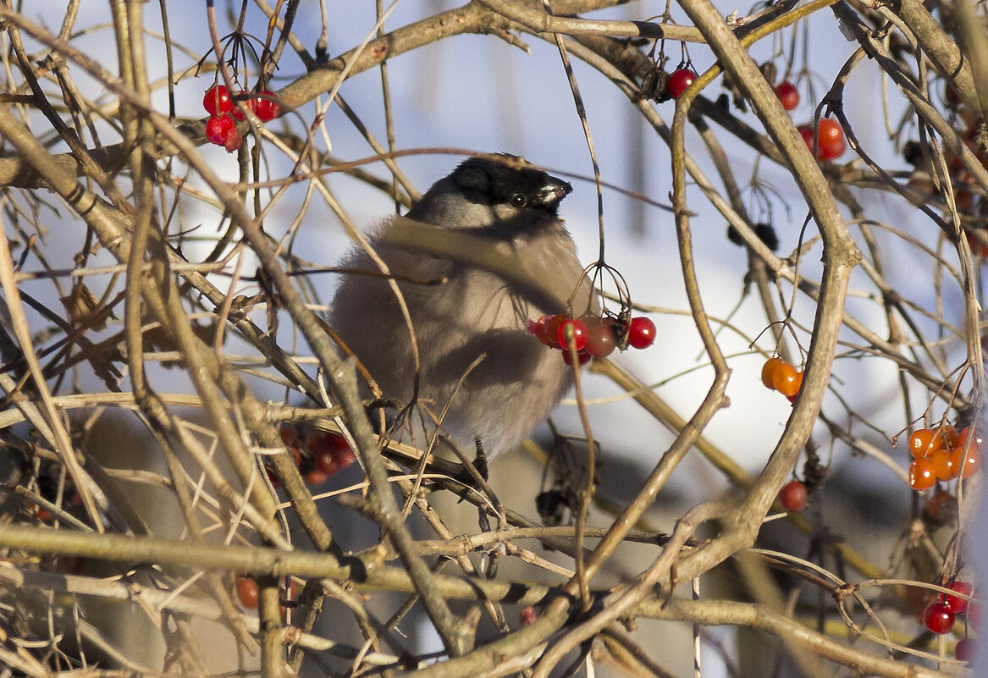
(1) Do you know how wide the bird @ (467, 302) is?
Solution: ~0.078 metres
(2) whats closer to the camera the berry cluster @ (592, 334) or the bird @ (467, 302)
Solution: the berry cluster
